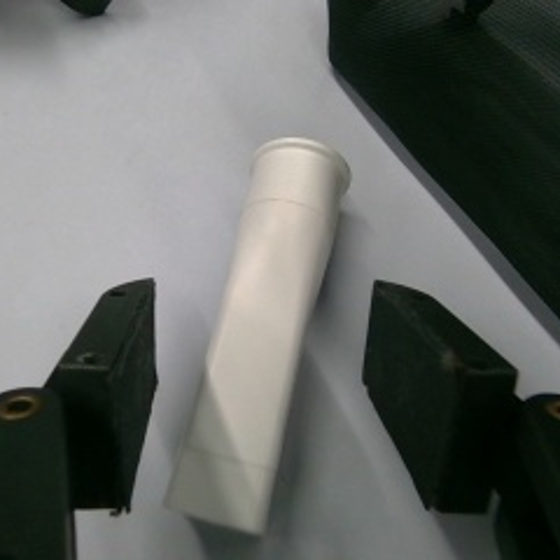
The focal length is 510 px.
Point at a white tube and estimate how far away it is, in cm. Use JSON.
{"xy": [220, 488], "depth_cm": 9.5}
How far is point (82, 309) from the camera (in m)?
0.139
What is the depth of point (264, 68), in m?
0.176
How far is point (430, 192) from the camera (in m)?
0.145
